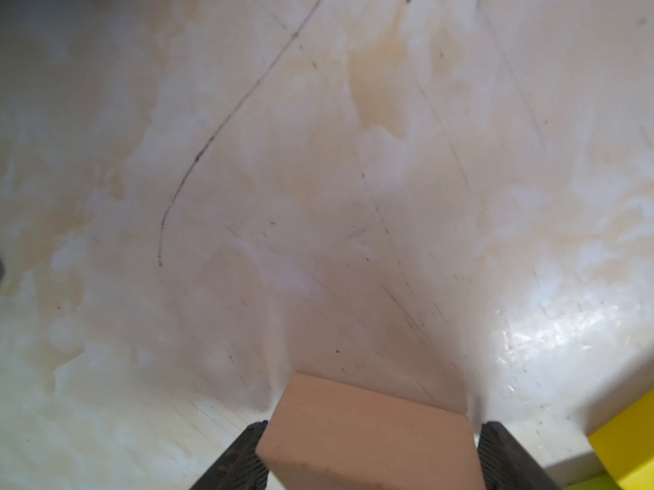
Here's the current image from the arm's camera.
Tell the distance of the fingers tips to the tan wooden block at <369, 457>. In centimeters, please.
1.7 centimeters.
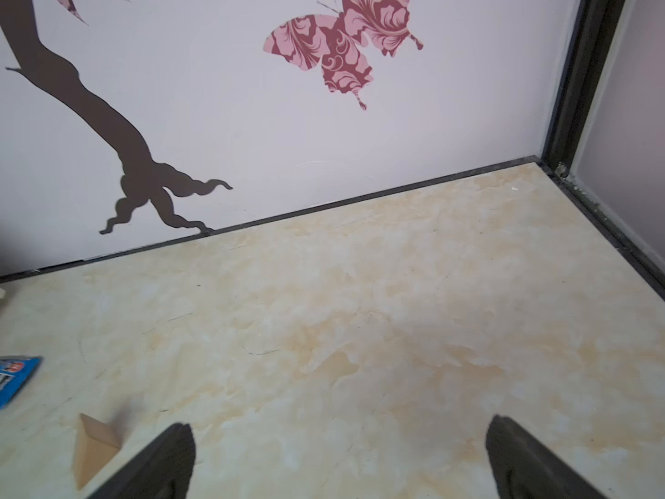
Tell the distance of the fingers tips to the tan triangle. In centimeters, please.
30.1 centimeters.
